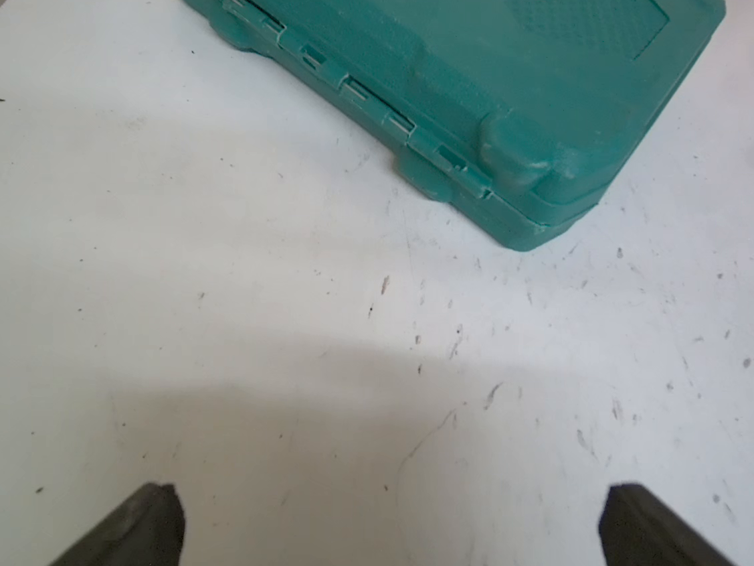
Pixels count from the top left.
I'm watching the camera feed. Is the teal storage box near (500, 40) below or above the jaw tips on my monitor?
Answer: above
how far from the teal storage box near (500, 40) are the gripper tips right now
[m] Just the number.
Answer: 0.153
